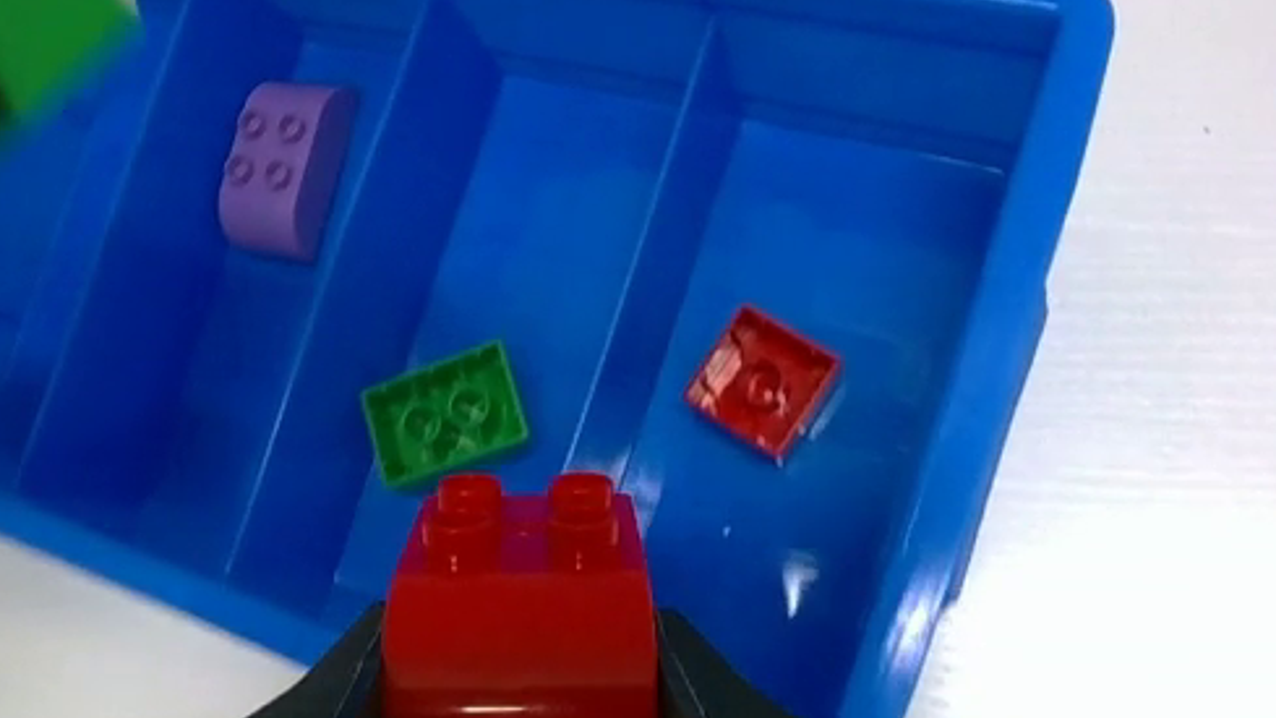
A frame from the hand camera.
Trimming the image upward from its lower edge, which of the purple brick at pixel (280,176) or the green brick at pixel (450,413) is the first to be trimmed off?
The green brick.

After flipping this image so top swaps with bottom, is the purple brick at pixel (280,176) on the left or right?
Left.

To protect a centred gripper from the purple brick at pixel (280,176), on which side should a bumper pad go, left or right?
Left.

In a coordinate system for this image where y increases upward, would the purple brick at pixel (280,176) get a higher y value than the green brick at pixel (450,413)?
Yes.

